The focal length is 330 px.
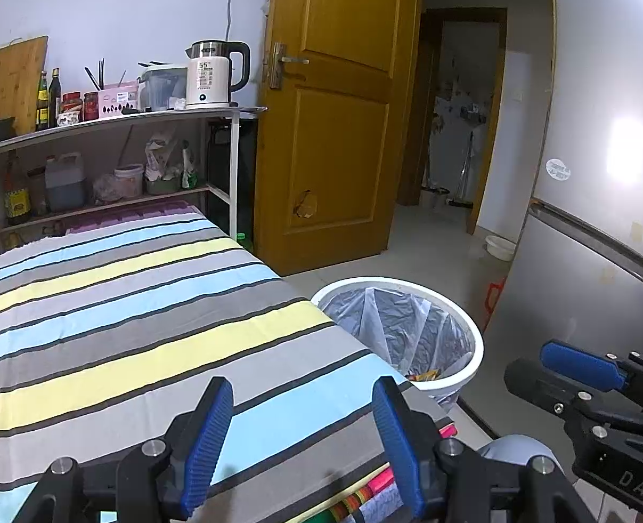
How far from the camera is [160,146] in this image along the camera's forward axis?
1026mm

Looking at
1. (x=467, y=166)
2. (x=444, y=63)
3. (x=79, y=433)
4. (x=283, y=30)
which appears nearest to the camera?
(x=79, y=433)

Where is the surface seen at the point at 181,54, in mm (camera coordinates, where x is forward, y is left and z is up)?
(1115, 582, 918)

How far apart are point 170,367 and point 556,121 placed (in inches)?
31.70

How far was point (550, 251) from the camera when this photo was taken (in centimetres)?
59.4

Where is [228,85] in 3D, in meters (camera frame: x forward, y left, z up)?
(0.914, 0.288, 0.577)

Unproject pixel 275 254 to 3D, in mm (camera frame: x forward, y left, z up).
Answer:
(1384, 197, 33)

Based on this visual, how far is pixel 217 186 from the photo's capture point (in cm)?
128.8

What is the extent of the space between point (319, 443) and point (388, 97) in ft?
5.093

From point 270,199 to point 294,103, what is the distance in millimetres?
391

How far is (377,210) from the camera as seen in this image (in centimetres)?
168.2

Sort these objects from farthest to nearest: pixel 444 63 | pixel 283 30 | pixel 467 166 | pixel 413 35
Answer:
pixel 467 166 → pixel 444 63 → pixel 413 35 → pixel 283 30

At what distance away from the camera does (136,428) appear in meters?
0.182

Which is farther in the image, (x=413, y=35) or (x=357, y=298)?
(x=413, y=35)

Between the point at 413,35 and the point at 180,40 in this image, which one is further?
the point at 413,35

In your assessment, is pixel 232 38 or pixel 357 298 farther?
pixel 232 38

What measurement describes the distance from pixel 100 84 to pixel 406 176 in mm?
2561

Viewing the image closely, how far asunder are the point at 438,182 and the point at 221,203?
2.704 meters

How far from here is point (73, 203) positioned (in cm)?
96.8

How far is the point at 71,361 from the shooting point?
22.2 cm

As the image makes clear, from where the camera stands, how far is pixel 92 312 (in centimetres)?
29.0

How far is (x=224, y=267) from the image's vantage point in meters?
0.411

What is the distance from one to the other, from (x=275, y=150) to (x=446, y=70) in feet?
8.818
